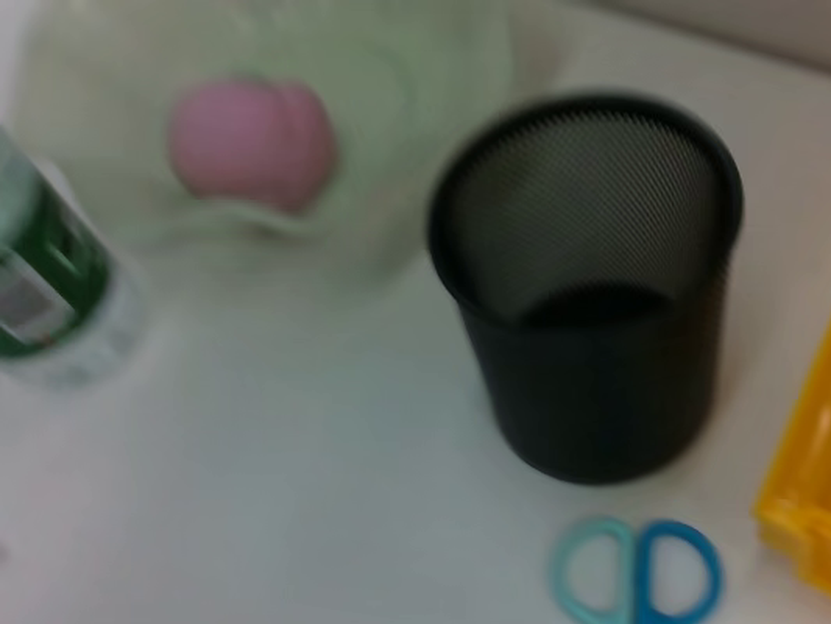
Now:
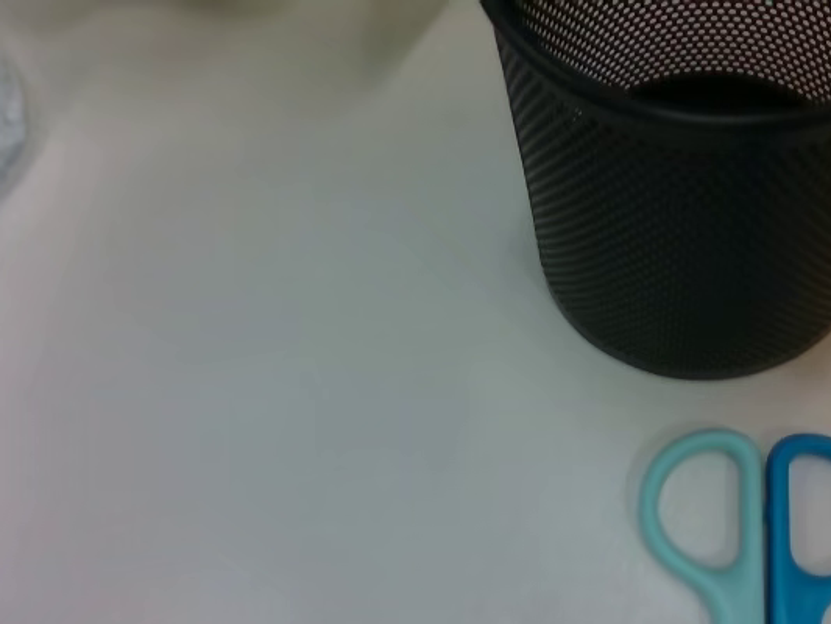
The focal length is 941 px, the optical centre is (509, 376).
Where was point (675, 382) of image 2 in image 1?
[581, 489]
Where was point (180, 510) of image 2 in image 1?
[243, 579]
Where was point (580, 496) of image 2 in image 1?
[516, 566]
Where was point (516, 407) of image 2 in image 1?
[474, 507]
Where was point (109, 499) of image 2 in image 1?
[195, 572]
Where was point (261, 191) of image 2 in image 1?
[302, 359]
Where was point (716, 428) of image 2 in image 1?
[607, 519]
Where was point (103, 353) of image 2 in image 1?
[192, 472]
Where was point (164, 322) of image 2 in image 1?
[234, 450]
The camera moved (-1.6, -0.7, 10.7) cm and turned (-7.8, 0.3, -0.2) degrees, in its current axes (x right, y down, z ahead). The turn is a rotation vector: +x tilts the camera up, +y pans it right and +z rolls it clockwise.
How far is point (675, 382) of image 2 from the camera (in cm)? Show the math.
Match in image 1: (581, 489)
Lens distortion: small
With the camera's turn undone = (581, 489) rotated by (7.8, -0.3, 0.2) degrees = (575, 361)
Parallax in x = 575 − 675 = -100 px
Pixels from centre = 575 − 509 = 66 px
Depth = (focal length × move right − pixels from centre × move ahead) / parallax = (941 × (-1.6) − 66 × 10.7) / (-100) = (-1505.6 − 706.2) / (-100) = -2211.8 / (-100) = 22.1 cm
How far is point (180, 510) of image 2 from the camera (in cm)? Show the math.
Match in image 1: (243, 579)
Lens distortion: small
With the camera's turn undone = (243, 579) rotated by (7.8, -0.3, 0.2) degrees = (242, 447)
Parallax in y = 447 − 510 = -63 px
Pixels from centre = 447 − 376 = 71 px
Depth = (focal length × move down − pixels from centre × move ahead) / parallax = (941 × (-0.7) − 71 × 10.7) / (-63) = (-658.7 − 759.7) / (-63) = -1418.4 / (-63) = 22.5 cm
